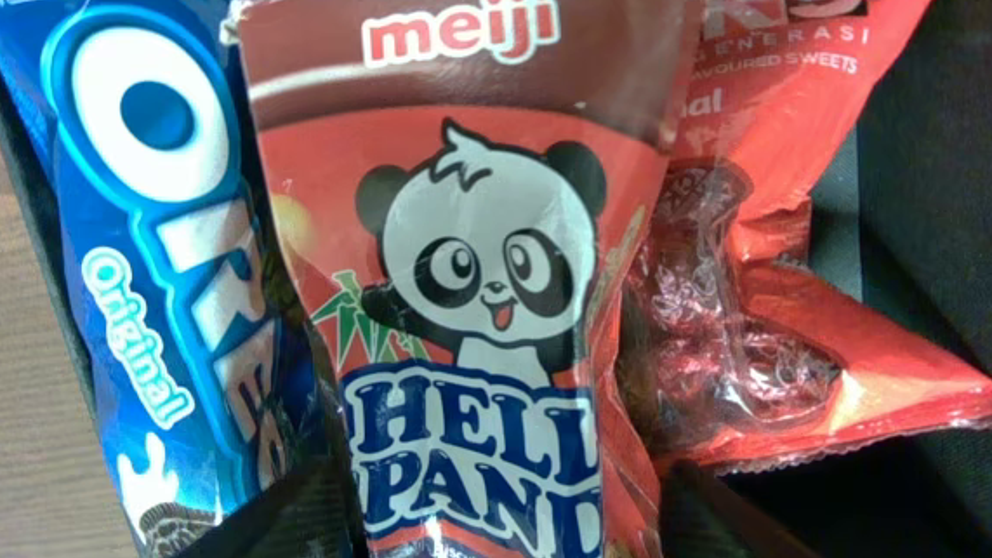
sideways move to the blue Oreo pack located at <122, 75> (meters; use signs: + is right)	-0.06
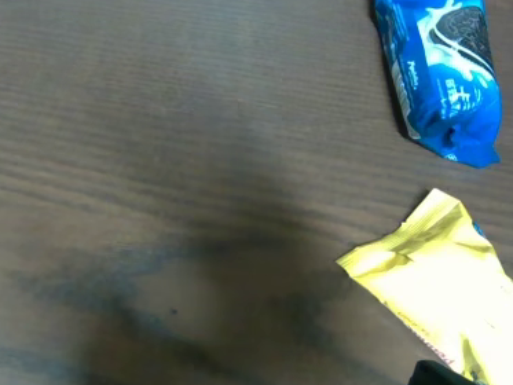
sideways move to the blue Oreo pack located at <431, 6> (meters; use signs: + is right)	0.12
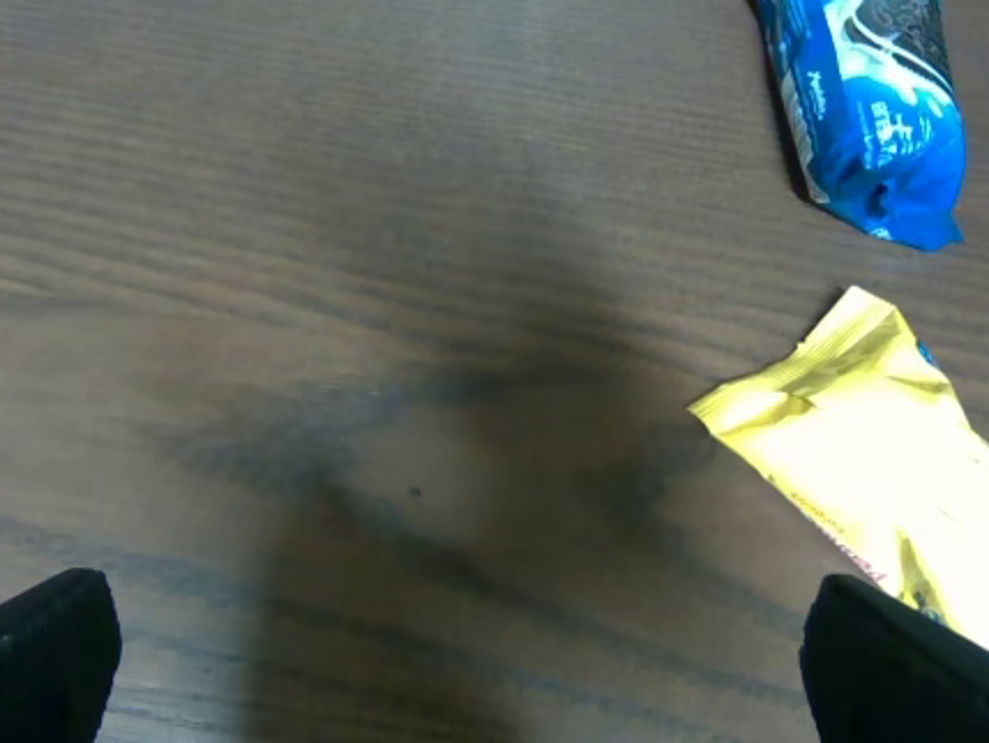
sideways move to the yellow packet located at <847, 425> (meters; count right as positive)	0.10
